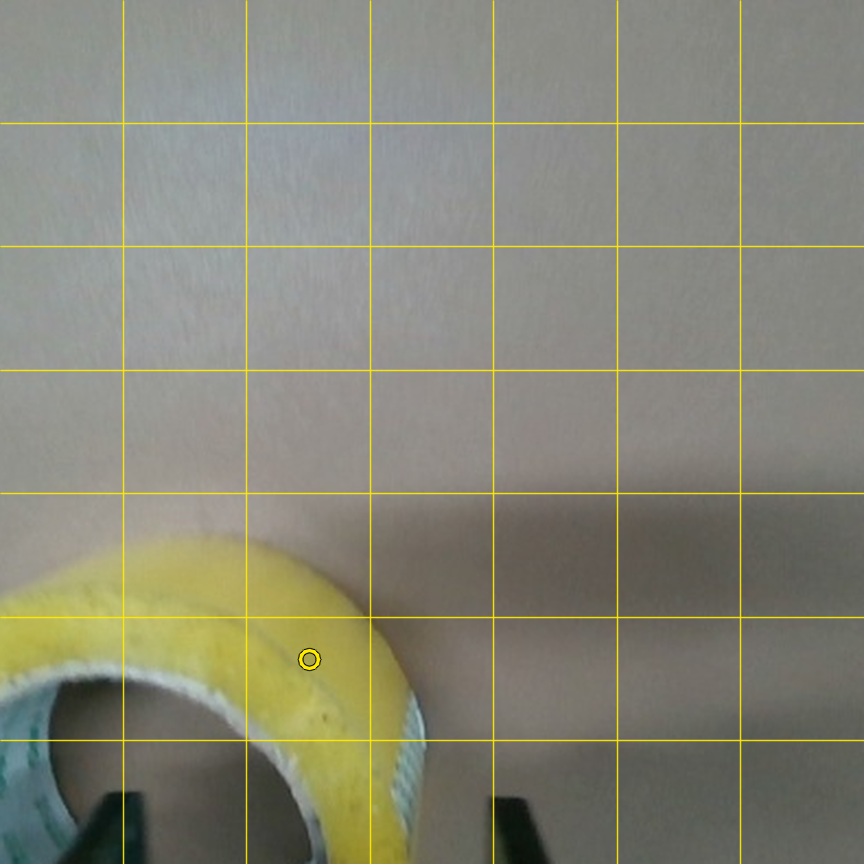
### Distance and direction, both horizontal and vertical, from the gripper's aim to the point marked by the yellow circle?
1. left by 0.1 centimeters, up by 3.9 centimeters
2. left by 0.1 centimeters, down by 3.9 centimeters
1

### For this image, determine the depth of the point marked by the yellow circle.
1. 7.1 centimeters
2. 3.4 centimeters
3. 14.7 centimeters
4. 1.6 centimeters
3

